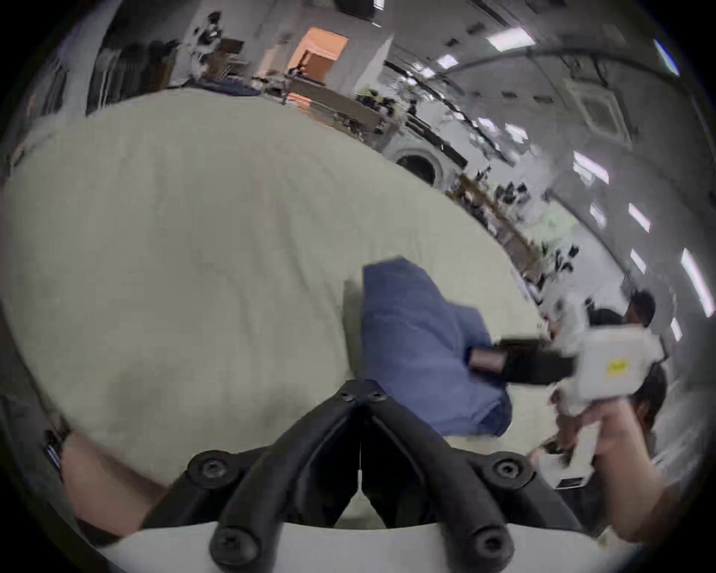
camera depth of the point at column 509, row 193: 3.42 metres
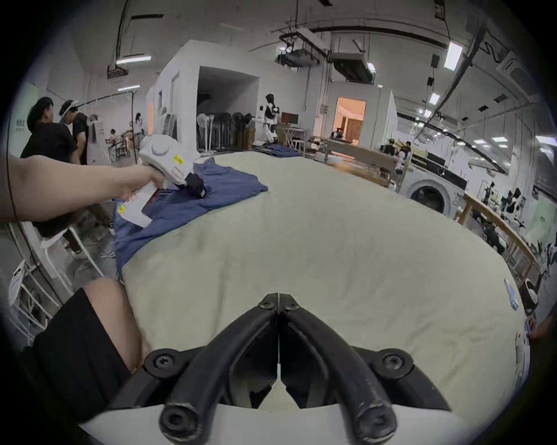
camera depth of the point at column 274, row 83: 4.06 metres
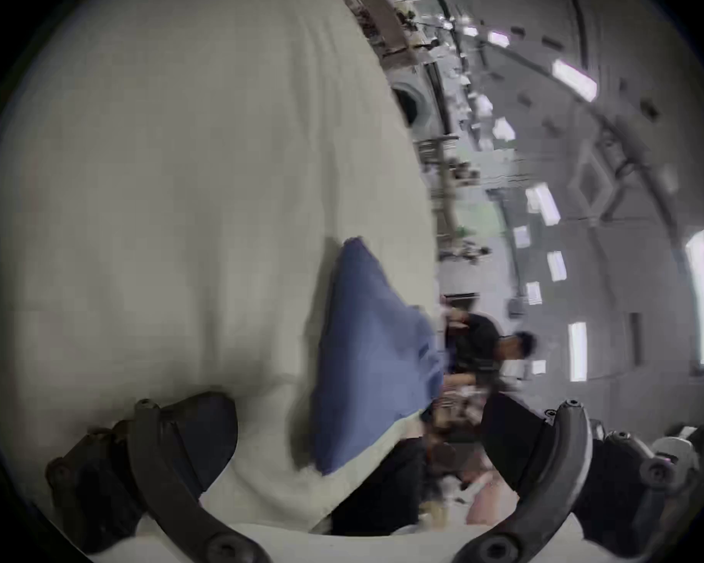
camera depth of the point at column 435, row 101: 1.04 metres
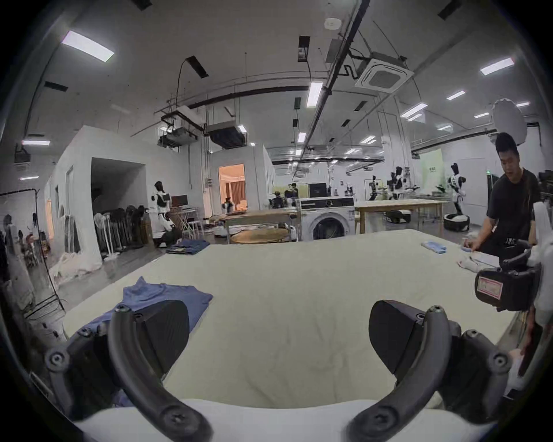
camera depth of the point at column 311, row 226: 1.65 metres
